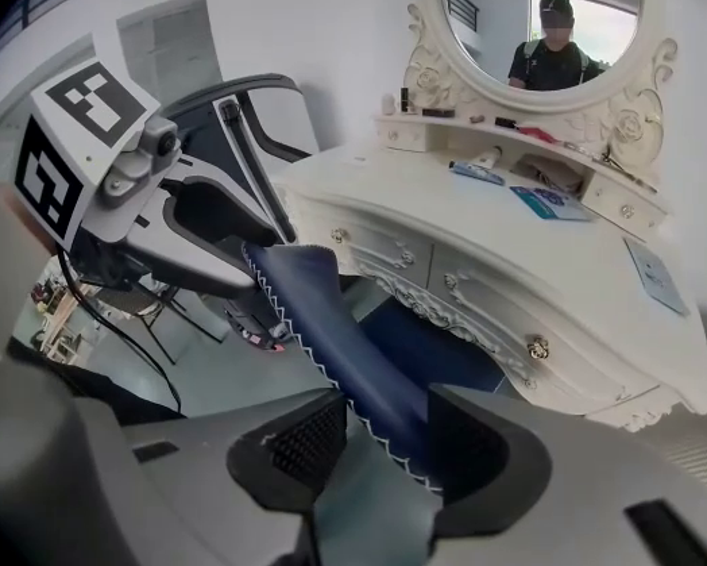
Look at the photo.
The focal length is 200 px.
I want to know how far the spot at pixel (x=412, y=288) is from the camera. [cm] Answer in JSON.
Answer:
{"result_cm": 38.3}
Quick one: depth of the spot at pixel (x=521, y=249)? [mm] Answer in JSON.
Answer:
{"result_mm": 191}
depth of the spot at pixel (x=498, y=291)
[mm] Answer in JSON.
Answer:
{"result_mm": 222}
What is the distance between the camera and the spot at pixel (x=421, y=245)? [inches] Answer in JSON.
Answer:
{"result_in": 11.8}
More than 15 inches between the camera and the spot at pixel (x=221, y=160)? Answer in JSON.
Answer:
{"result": true}
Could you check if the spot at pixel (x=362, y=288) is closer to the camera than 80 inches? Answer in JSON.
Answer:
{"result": true}
